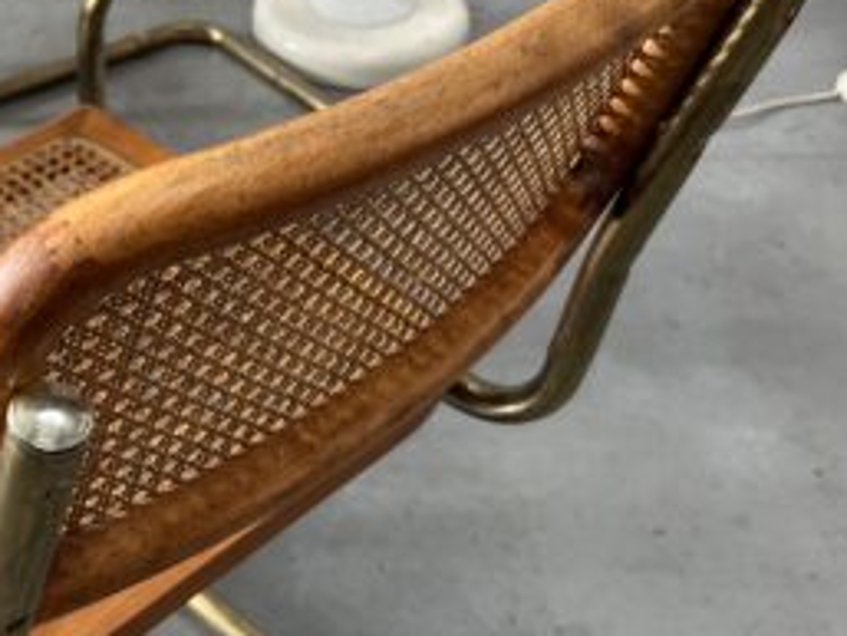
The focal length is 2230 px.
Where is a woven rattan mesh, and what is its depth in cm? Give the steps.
Location: (327, 294)
Endpoints: (70, 525), (683, 64)
Apparent size = √((683 - 70)² + (525 - 64)²) = 767 px
Actual size ≈ 28.1 cm
Distance from the camera = focal length × actual size / apparent size = 2230 × 28.1 / 767 = 81.7 cm
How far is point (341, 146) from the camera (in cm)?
67.1
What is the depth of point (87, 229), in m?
0.653
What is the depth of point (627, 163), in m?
0.947
